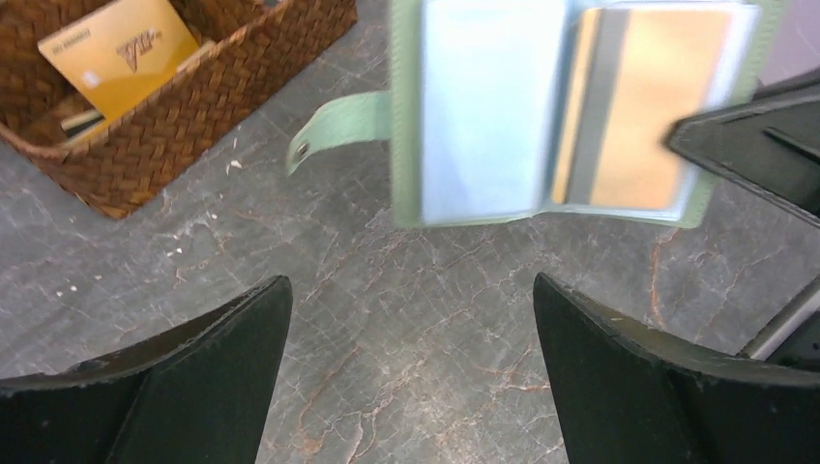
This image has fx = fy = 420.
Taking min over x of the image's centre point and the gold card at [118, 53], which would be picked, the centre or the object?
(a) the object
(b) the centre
(a)
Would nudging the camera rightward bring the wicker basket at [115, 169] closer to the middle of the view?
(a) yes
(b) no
(b)
